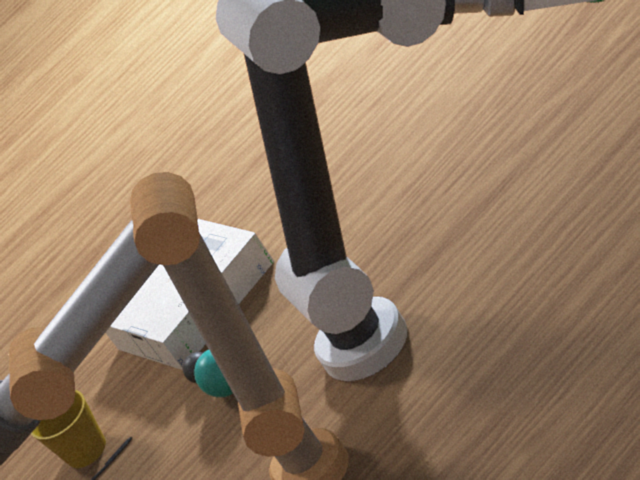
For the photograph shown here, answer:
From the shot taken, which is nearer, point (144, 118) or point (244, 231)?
point (244, 231)

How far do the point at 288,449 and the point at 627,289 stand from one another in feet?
1.516

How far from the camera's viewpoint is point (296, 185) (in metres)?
2.823

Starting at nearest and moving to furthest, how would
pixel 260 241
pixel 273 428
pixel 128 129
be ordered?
pixel 273 428, pixel 260 241, pixel 128 129

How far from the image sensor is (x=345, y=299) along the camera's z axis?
289.9cm

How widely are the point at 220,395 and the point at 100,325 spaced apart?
1.479ft

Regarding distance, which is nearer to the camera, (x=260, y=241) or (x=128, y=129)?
(x=260, y=241)

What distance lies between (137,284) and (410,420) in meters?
0.438

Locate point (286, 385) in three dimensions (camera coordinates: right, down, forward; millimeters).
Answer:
(-41, 177, 2804)

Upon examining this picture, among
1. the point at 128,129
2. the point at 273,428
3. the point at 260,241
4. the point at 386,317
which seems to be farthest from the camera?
the point at 128,129

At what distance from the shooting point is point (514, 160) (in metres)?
3.141

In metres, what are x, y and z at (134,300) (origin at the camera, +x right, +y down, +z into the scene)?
(-0.260, 0.085, 3.229)

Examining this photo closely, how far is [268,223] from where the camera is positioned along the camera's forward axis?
10.870ft

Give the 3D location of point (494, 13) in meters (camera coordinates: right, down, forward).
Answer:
(0.218, -0.283, 2.886)

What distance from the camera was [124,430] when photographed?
3127mm

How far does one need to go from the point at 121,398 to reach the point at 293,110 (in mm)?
605

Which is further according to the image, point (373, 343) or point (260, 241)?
point (260, 241)

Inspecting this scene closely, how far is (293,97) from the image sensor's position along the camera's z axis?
9.074ft

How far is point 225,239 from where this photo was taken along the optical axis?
10.594ft

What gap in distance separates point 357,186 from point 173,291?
30.5 cm

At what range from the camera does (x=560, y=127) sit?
10.318 feet

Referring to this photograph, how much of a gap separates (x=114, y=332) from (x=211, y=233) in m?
0.196

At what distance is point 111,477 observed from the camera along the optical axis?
3068mm
